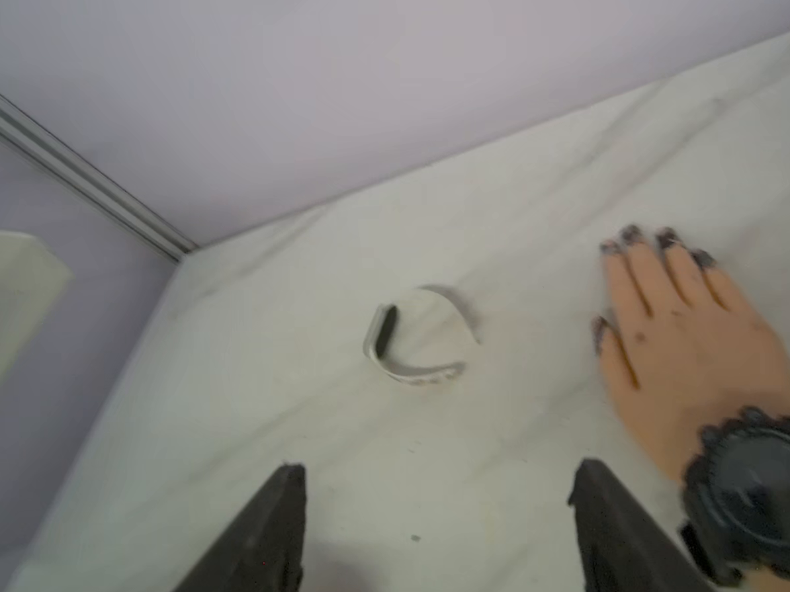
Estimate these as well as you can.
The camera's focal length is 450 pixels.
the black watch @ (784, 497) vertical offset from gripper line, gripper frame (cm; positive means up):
-6
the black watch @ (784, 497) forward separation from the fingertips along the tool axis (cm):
4
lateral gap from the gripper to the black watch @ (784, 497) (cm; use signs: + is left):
-13
